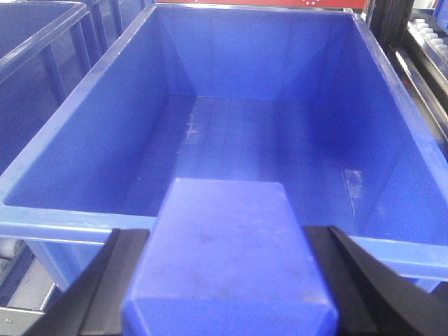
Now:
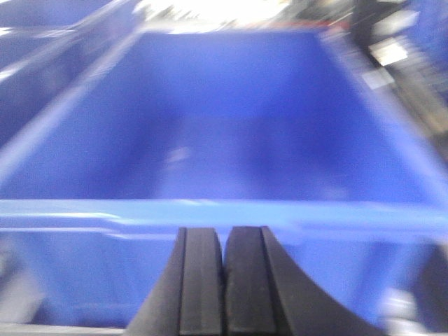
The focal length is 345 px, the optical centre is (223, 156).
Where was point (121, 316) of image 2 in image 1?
hidden
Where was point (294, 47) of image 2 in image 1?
[319, 30]
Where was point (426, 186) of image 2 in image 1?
out of view
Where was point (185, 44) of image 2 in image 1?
[204, 20]
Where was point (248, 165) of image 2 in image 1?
[263, 155]
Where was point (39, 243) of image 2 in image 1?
[55, 250]
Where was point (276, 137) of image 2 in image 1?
[292, 125]
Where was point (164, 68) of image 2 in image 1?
[180, 45]
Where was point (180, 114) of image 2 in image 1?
[194, 94]
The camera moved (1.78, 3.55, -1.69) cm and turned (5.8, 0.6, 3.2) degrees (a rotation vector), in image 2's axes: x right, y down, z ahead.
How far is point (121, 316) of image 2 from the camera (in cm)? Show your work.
In image 1: hidden, so can't triangulate
Depth ≈ 32.4 cm
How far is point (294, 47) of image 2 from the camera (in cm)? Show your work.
In image 1: (319, 30)
Lens distortion: small
Without the rotation = (319, 30) rotated by (-5.8, -0.6, -3.2) degrees = (306, 64)
Disparity in y = 64 - 47 = 17 px
Pixels from centre = 64 - 156 = -92 px
Depth = (focal length · move down - pixels from centre · move ahead) / disparity = (345 · 3.55 - (-92) · (-1.69)) / 17 = (1224.75 - 155.48) / 17 = 1069.27 / 17 = 62.9 cm
